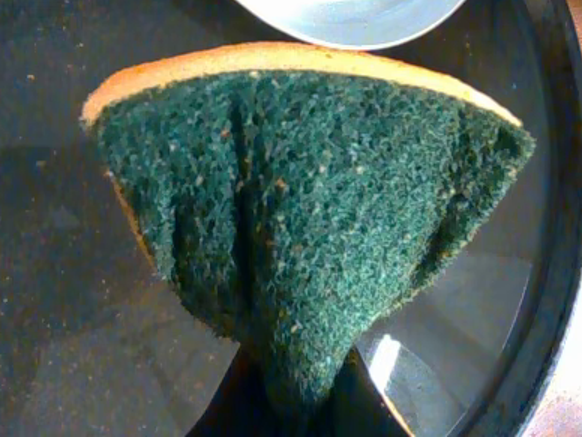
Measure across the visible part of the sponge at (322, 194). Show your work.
Real size ~ 4.8 cm
Opposite edges: (197, 77), (423, 288)
Size in pixels = sqrt((423 - 197)**2 + (288 - 77)**2) = 309 px
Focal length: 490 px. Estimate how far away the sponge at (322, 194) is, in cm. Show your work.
Depth = focal length * real size / size in pixels = 490 * 4.8 / 309 = 7.6 cm
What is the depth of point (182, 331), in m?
0.190
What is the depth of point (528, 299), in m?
0.289
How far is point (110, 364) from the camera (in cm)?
17.7
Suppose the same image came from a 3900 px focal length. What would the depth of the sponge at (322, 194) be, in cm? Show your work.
Depth = focal length * real size / size in pixels = 3900 * 4.8 / 309 = 60.6 cm
